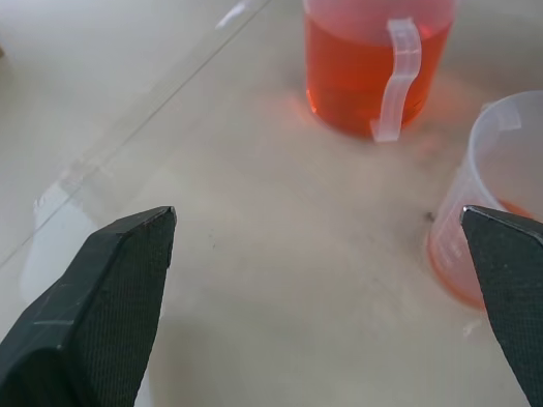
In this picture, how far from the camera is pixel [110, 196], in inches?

10.1 in

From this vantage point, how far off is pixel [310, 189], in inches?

9.7 in

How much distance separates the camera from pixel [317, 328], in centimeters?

20.4 cm

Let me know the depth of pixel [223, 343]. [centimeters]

20.4 cm

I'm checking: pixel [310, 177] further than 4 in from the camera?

yes

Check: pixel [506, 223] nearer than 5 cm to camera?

no

